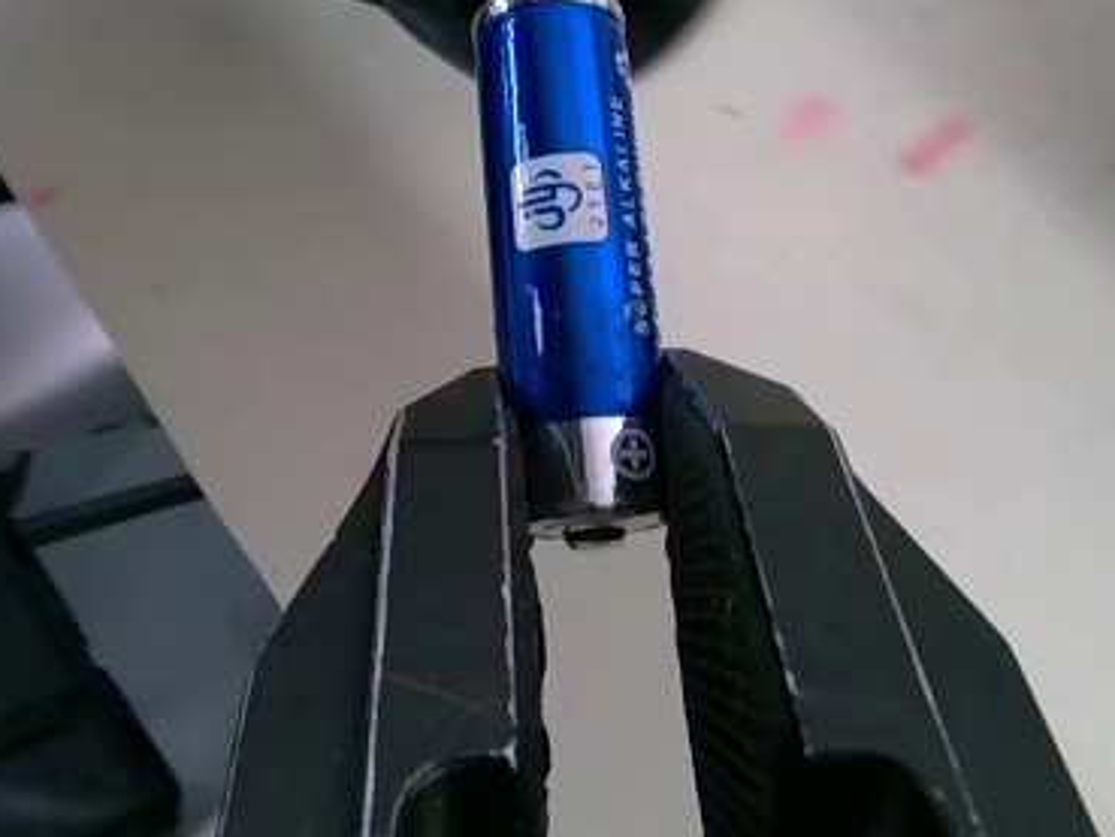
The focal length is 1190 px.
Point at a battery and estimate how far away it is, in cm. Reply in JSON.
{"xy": [575, 315], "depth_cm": 9.6}
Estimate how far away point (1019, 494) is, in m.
0.16
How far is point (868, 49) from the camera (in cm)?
17.3
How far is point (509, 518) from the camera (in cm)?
7.3
